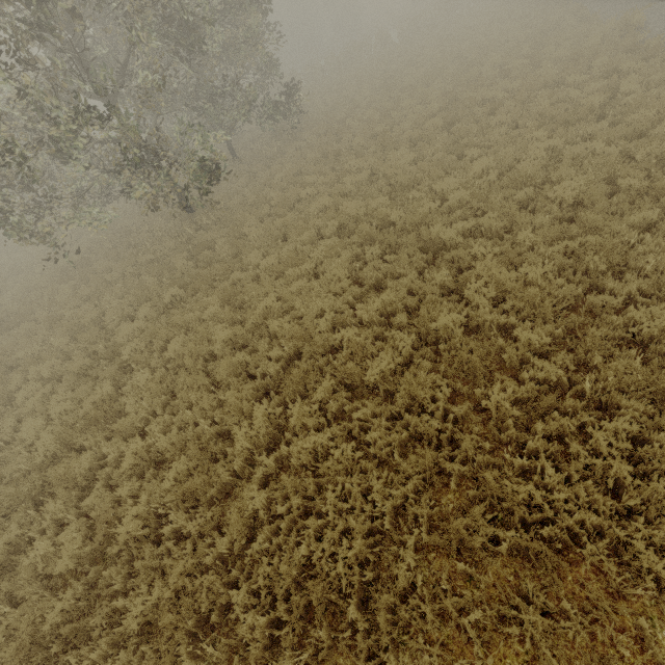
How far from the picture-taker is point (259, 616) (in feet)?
13.9

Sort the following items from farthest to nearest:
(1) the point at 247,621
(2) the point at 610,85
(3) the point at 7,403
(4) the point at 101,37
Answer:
1. (4) the point at 101,37
2. (2) the point at 610,85
3. (3) the point at 7,403
4. (1) the point at 247,621

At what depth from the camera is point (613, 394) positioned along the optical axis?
178 inches

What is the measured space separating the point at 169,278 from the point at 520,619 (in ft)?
41.0

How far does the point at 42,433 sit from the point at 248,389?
4.94 m

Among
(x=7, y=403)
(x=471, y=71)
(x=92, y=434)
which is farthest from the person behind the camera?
(x=471, y=71)

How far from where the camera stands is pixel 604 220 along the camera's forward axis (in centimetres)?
678

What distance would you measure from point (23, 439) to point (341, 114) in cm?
2174

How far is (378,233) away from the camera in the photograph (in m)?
9.26

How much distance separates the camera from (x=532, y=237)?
712 cm

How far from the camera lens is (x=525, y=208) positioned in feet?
27.8

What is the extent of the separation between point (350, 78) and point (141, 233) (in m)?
22.9

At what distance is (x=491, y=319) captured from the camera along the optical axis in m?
6.14

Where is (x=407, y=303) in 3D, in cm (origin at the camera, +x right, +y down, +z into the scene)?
(162, -61, 715)

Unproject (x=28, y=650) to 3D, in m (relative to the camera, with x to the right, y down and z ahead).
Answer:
(-4.56, 4.78, 4.99)

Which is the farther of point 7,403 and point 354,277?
point 7,403

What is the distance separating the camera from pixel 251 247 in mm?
11516

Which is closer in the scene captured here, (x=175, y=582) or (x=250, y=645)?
(x=250, y=645)

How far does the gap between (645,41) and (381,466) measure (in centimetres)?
1845

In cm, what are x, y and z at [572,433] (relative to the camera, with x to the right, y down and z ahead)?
(338, 143, 470)

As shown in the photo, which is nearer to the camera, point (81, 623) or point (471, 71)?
point (81, 623)

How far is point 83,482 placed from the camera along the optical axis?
6.58m
